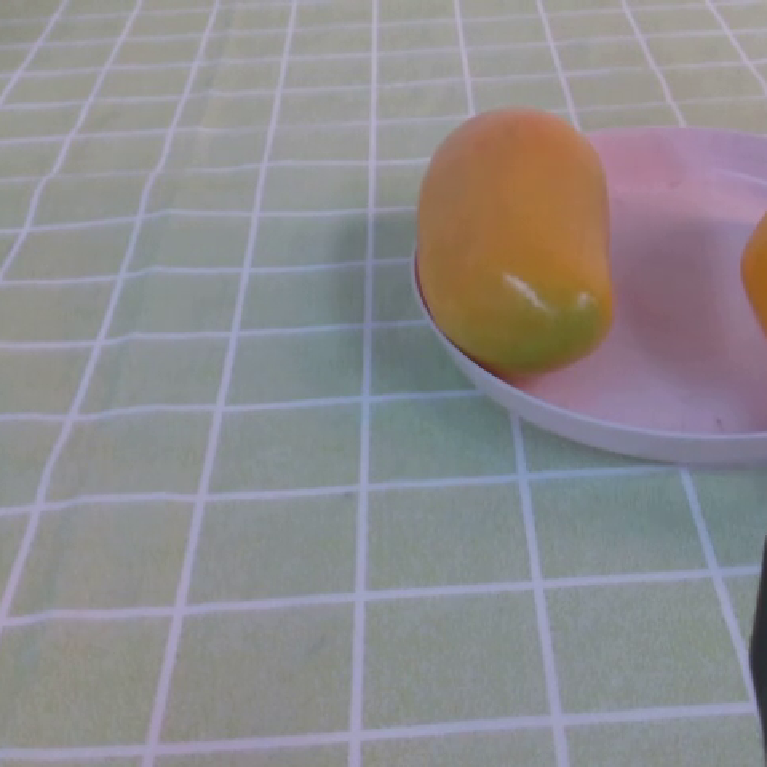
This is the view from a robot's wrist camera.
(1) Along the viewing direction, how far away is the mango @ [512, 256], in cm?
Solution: approximately 28.1cm
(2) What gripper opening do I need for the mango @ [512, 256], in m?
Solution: approximately 0.064m
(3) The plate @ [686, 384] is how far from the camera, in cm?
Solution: approximately 31.8cm
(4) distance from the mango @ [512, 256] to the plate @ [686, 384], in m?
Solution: approximately 0.078m
